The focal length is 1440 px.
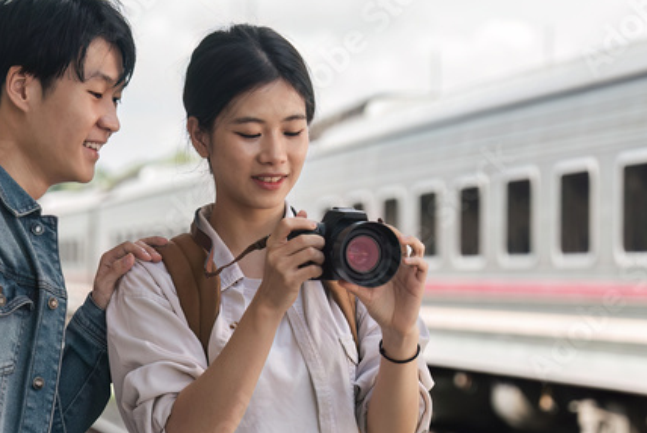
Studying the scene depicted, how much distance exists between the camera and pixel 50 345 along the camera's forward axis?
2.05 metres

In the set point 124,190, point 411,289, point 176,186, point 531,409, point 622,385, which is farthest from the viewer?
point 124,190

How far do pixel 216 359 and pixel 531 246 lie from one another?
1037cm

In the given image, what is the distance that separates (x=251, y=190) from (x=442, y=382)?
1281 cm

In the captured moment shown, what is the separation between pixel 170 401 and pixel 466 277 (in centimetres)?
1148

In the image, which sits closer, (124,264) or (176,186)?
(124,264)

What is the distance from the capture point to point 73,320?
2.24 metres

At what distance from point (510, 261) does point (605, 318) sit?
63.8 inches

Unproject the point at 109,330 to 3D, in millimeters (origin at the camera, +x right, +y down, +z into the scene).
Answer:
(-319, 170, 2136)

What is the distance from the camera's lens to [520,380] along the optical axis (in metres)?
13.1

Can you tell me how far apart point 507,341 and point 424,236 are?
1.93m

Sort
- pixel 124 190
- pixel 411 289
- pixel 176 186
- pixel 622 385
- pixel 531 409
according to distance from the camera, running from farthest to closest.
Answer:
pixel 124 190
pixel 176 186
pixel 531 409
pixel 622 385
pixel 411 289

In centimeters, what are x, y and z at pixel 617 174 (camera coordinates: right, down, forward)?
(220, -31, 1098)

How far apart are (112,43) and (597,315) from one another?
9421 mm

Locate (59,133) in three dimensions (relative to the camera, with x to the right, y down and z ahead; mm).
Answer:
(-384, -120, 2097)

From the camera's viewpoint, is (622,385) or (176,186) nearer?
(622,385)

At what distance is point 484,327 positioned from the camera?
13044mm

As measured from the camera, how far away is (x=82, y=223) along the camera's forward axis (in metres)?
27.8

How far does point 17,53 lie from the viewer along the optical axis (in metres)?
2.09

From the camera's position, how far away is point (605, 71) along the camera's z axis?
11.1 meters

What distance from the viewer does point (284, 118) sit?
6.99 feet

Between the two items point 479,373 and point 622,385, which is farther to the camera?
point 479,373

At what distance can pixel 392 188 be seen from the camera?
575 inches
